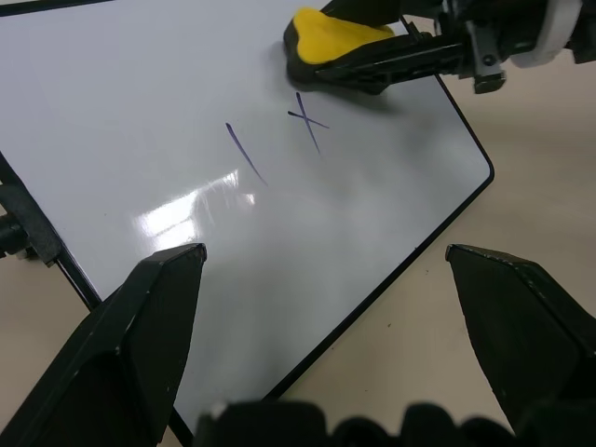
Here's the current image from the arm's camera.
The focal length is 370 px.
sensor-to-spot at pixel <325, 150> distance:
204 millimetres.
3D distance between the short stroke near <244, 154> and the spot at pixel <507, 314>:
136 millimetres.
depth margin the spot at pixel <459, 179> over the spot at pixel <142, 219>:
106 millimetres.
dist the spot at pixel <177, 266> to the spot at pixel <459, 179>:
223 millimetres.
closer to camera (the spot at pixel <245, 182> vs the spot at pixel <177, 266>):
The spot at pixel <177, 266>.
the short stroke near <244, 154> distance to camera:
180 millimetres.
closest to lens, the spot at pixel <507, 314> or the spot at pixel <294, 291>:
The spot at pixel <507, 314>.
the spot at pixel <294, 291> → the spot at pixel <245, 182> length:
56 millimetres.
